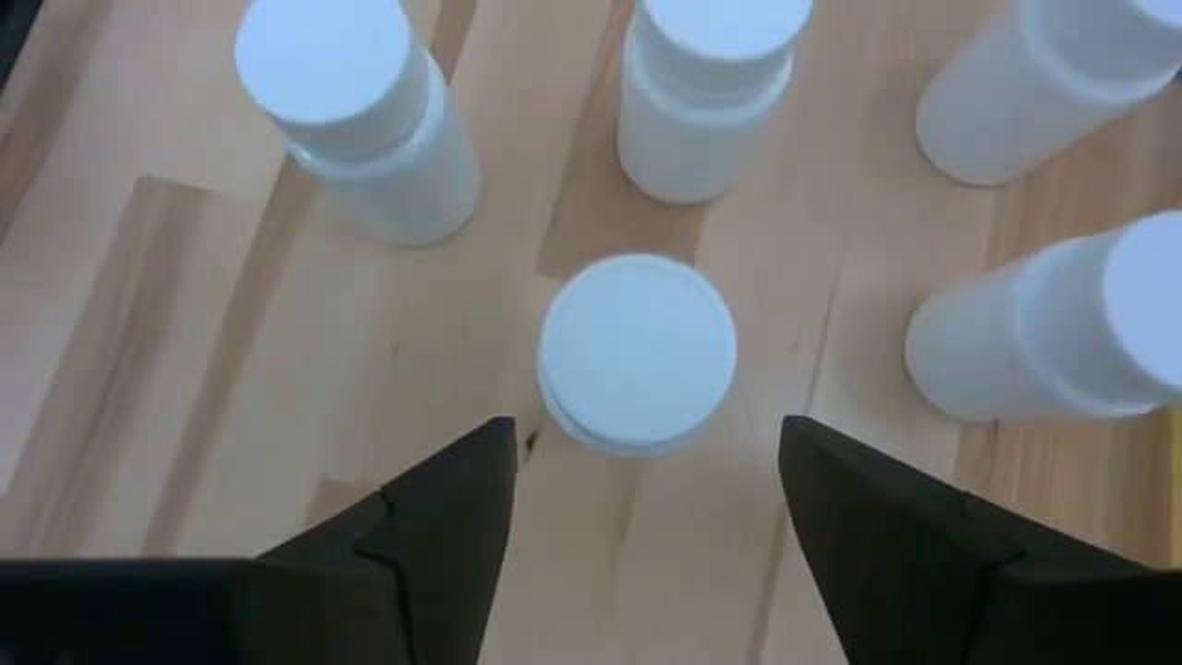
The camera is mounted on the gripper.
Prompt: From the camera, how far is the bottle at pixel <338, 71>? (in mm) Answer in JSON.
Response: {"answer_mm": 118}

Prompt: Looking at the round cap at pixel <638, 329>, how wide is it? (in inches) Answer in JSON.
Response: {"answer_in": 1.4}

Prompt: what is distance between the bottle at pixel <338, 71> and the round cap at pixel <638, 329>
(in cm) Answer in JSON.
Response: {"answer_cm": 7.8}

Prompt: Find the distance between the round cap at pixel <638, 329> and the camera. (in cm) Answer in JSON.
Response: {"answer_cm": 10.8}

